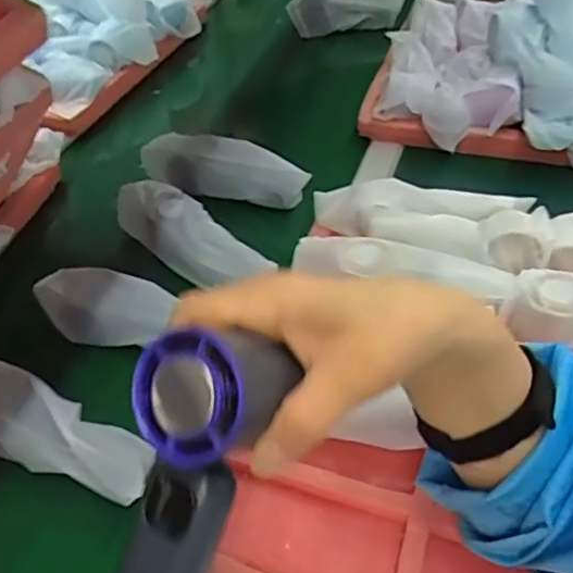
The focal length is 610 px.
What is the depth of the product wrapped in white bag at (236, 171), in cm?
72.0
